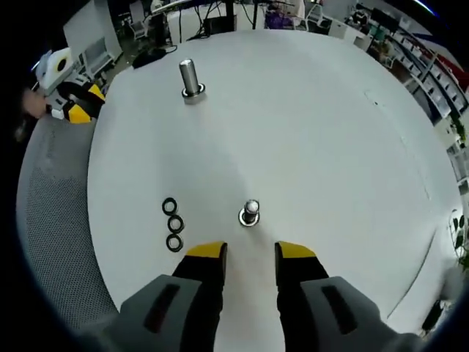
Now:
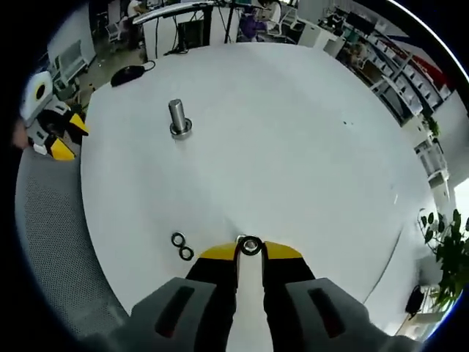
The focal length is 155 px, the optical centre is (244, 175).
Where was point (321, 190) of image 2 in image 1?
[353, 166]
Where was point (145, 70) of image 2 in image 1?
[166, 52]
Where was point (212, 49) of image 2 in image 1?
[235, 34]
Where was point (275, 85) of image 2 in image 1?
[299, 62]
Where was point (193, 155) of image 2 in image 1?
[204, 118]
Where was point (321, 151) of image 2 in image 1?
[351, 125]
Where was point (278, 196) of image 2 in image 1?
[300, 166]
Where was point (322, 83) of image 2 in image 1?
[350, 67]
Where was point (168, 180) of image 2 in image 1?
[173, 141]
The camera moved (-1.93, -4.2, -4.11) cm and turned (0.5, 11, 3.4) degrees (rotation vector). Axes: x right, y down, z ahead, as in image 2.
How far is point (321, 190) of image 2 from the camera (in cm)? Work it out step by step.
Same point in image 1: (353, 166)
Lens distortion: too large to triangulate
Depth by eye ≈ 23.4 cm
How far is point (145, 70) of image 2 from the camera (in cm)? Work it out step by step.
Same point in image 1: (166, 52)
Lens distortion: too large to triangulate
Depth by eye ≈ 29.6 cm
